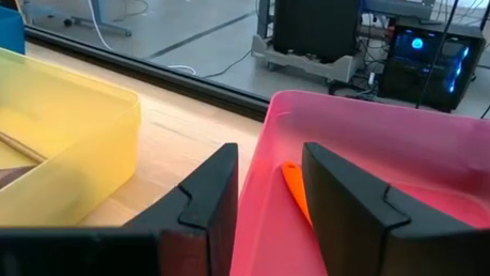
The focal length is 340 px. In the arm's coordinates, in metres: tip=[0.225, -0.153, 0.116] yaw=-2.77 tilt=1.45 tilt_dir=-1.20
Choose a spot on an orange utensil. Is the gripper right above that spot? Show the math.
Orange utensil: at (291, 170)
Going straight down, the gripper lands: below the picture
Error right in the picture ≈ 0.035 m
Error up in the picture ≈ 0.131 m
Picture right, in the arm's axes = (cos(yaw), sin(yaw)) = (cos(-2.77), sin(-2.77)) = (-0.932, -0.363)
Picture up, in the arm's axes = (-sin(yaw), cos(yaw)) = (0.363, -0.932)
Move = error right × picture right + error up × picture up = 0.035 × (-0.932, -0.363) + 0.131 × (0.363, -0.932) = (0.015, -0.135) m
New position = tip + move = (0.225, -0.153) + (0.015, -0.135) = (0.240, -0.288) m
Length of the move = √(0.015² + (-0.135)²) = 0.136 m
Lined up (within 0.02 m)? 0.136 ≥ 0.02, so no
